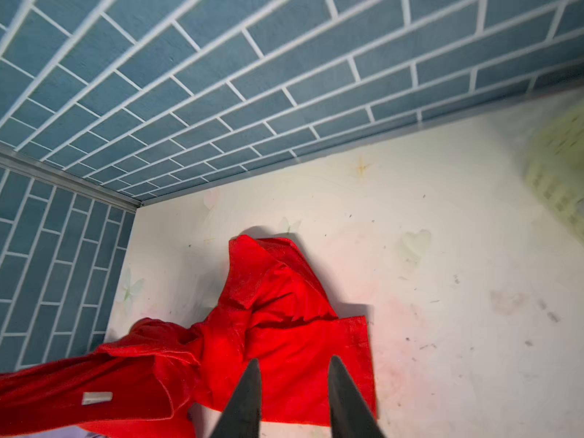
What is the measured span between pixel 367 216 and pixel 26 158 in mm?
715

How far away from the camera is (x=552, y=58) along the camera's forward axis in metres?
0.286

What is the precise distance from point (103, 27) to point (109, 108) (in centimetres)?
14.2

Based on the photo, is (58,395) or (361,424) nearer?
(361,424)

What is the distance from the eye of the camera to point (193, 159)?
1.669 ft

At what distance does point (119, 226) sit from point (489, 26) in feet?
2.728

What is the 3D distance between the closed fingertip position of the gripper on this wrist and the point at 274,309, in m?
0.297

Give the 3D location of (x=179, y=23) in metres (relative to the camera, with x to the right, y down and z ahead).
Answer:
(-0.121, -0.194, 0.264)

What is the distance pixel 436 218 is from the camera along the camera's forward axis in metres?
0.317

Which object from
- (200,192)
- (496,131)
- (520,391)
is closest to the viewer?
(520,391)

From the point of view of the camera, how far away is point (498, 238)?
0.916 feet

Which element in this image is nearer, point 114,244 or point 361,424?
point 361,424

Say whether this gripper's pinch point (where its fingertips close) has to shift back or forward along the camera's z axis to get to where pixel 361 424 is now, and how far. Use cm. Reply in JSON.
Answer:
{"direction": "back", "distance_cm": 3.1}

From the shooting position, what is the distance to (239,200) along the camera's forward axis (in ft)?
1.667

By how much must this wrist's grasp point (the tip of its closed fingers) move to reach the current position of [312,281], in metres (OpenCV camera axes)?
(0.031, 0.032, 0.262)

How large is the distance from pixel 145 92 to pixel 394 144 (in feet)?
1.215

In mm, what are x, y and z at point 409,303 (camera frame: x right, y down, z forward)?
(145, 97, 303)

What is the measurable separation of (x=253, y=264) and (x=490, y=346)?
0.312 m

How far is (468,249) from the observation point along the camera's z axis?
29.1 cm

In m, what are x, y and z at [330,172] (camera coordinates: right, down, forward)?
(0.065, -0.072, 0.416)

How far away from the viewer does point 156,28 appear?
268 millimetres

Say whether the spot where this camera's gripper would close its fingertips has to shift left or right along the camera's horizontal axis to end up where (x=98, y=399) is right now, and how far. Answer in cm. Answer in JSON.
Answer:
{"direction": "left", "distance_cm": 21.9}

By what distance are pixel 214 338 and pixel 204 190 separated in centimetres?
32.4

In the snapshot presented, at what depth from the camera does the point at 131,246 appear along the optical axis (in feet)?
2.207

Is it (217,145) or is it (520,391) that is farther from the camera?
(217,145)

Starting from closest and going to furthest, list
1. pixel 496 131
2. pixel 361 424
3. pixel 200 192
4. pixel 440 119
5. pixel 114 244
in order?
pixel 361 424, pixel 496 131, pixel 440 119, pixel 200 192, pixel 114 244

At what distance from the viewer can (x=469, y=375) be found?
256mm
